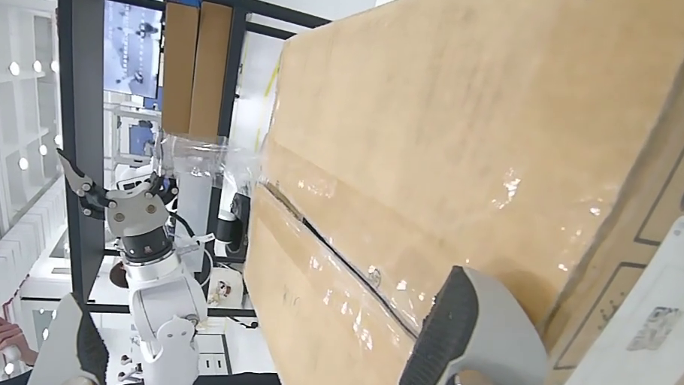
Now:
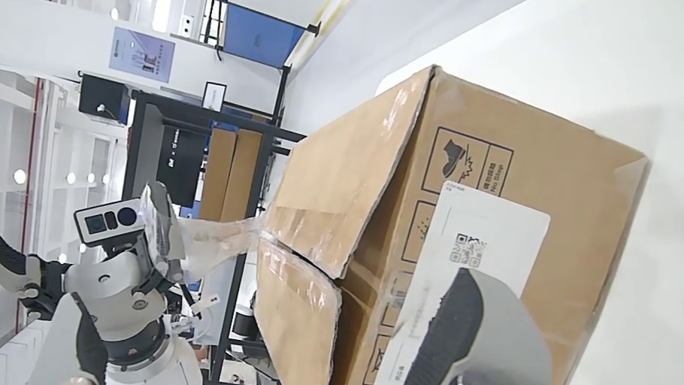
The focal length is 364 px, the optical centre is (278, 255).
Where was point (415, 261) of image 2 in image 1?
[571, 364]
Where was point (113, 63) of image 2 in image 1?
out of view
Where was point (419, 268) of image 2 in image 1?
[573, 372]
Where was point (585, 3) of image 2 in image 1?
out of view
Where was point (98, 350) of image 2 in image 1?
on the gripper
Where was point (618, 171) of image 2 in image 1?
out of view
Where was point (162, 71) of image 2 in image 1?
out of view
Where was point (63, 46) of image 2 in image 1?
out of view
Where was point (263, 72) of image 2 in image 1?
out of view
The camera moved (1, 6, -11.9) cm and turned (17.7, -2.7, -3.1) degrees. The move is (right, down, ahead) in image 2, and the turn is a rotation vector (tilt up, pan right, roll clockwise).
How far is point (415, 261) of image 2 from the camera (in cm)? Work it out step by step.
In image 1: (571, 364)
Lens distortion: too large to triangulate
Estimated depth ≈ 20.1 cm
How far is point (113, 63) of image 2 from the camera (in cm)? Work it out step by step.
In image 1: out of view, so can't triangulate
Estimated depth ≈ 397.6 cm
